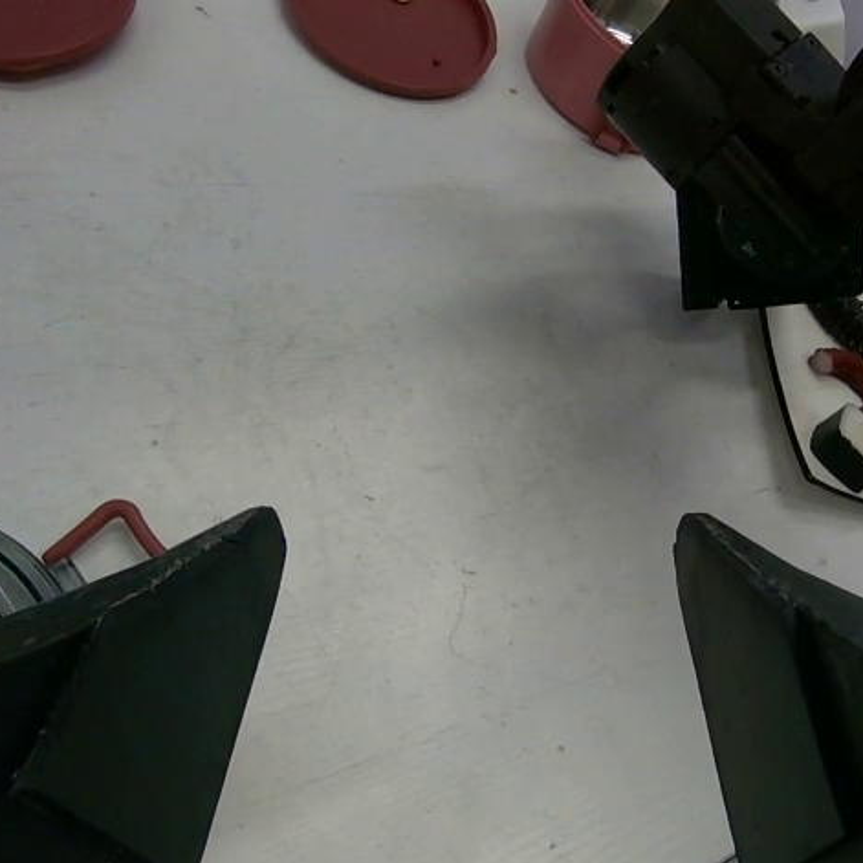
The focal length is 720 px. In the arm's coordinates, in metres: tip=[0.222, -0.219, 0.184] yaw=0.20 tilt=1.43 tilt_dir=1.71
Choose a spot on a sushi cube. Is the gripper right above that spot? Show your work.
Sushi cube: pixel (851, 444)
Spot straight below the gripper: (318, 691)
Offset right in the picture ~ 0.276 m
Offset up in the picture ~ 0.150 m
Picture right, in the arm's axes = (cos(yaw), sin(yaw)) = (cos(0.20), sin(0.20)) = (0.980, 0.199)
Picture up, in the arm's axes = (-sin(yaw), cos(yaw)) = (-0.199, 0.980)
Move = offset right * picture right + offset up * picture up = 0.276 * (0.980, 0.199) + 0.150 * (-0.199, 0.980) = (0.241, 0.202) m
Target = tip + move = (0.222, -0.219) + (0.241, 0.202) = (0.463, -0.017) m
Length of the move = sqrt(0.241**2 + 0.202**2) = 0.314 m
Lined up (within 0.02 m)? 0.314 >= 0.02, so no
